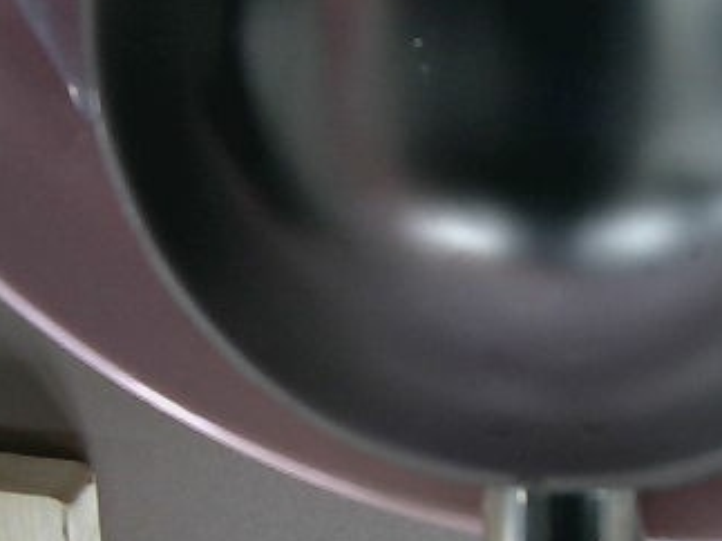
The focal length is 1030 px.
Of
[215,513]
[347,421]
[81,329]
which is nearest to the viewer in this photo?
[347,421]

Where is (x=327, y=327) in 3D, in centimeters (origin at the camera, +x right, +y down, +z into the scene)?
(-0.4, 0.6, 11.6)

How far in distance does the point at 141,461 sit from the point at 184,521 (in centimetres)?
1.8

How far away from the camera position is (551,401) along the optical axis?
4.38 inches

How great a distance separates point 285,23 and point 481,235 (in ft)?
0.11

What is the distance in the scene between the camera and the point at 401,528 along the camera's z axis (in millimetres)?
233

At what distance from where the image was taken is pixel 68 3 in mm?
154

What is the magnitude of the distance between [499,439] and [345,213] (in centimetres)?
3.2

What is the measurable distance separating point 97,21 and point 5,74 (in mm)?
44

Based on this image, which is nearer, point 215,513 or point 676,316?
point 676,316

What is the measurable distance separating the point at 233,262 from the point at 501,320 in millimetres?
31

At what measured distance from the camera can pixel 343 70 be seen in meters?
0.12

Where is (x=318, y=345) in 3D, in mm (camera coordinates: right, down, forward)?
(-5, 8, 115)

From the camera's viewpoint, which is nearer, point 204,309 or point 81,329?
point 204,309

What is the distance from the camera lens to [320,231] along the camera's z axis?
12.0 centimetres

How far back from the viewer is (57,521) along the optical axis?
225 mm

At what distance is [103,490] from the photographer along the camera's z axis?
240mm

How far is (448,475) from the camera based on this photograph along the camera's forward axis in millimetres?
111

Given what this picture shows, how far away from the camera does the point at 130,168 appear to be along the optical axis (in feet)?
0.37

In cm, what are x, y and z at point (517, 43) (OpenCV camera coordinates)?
(1.8, -2.6, 11.9)

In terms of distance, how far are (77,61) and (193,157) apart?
0.04 m

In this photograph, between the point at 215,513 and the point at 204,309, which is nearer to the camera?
the point at 204,309

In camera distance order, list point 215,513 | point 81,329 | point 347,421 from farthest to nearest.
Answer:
1. point 215,513
2. point 81,329
3. point 347,421
